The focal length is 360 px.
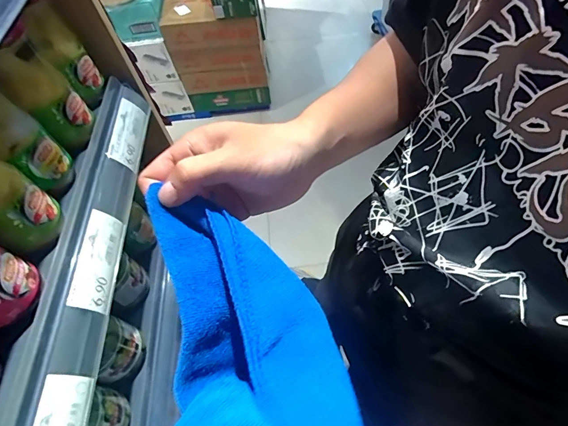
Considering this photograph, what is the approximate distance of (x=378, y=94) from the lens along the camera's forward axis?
0.33 metres

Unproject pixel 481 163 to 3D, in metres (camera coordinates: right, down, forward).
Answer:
(0.141, -0.035, 0.240)

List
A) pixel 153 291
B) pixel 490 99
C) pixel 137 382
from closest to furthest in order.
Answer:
1. pixel 490 99
2. pixel 137 382
3. pixel 153 291

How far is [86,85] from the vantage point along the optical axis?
43.6 centimetres

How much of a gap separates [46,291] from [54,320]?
0.088 ft

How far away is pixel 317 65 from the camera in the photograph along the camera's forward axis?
2.22 meters

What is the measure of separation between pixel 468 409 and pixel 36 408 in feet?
1.17

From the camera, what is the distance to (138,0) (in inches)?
59.03

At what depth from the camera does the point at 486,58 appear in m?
0.21

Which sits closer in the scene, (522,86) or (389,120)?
(522,86)

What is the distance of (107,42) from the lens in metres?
0.46

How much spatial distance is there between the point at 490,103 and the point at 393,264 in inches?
5.93

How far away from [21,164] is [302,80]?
6.728 ft

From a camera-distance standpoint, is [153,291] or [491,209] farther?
[153,291]

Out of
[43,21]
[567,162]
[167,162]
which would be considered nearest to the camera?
[567,162]

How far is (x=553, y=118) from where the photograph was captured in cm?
17.9

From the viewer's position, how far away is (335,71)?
7.441 ft

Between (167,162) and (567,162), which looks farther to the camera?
(167,162)

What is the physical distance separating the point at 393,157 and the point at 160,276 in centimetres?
37.8

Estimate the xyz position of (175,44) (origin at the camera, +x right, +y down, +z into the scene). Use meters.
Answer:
(-0.471, -0.743, 1.597)

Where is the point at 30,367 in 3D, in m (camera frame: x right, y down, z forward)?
(-0.194, 0.119, 0.297)

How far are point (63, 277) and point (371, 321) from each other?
0.951 ft

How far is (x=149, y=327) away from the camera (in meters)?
0.50
